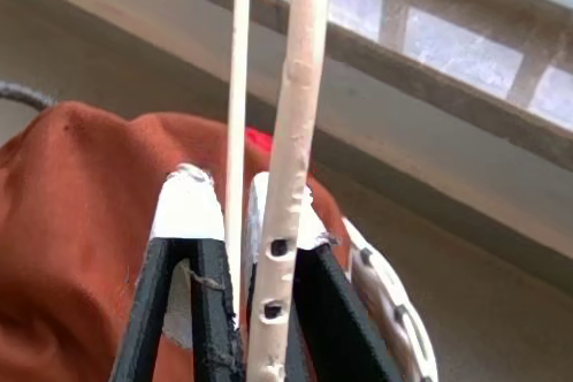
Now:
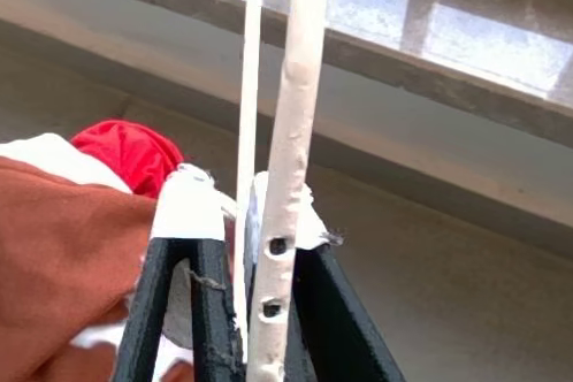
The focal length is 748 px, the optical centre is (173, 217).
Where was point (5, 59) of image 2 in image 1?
[120, 68]
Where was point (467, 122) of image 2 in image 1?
[565, 182]
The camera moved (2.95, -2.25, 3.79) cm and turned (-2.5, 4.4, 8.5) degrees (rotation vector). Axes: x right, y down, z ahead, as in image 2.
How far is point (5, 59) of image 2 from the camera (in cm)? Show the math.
Match in image 1: (120, 68)
Lens distortion: small
Without the rotation = (120, 68) rotated by (2.5, -4.4, -8.5) degrees = (37, 46)
Disparity in x = 37 - 5 = 32 px
Pixels from centre = 37 - 173 = -136 px
Depth = (focal length · move right - pixels from centre · move ahead) / disparity = (748 · 2.95 - (-136) · 3.79) / 32 = (2206.6 - (-515.44)) / 32 = 2722.04 / 32 = 85.1 cm
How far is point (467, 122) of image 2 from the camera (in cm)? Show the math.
Match in image 1: (565, 182)
Lens distortion: small
Without the rotation = (565, 182) rotated by (2.5, -4.4, -8.5) degrees = (485, 99)
Disparity in y = 99 - 122 = -23 px
Pixels from centre = 99 - 217 = -118 px
Depth = (focal length · move down - pixels from centre · move ahead) / disparity = (748 · (-2.25) - (-118) · 3.79) / (-23) = (-1683 - (-447.22)) / (-23) = -1235.78 / (-23) = 53.7 cm
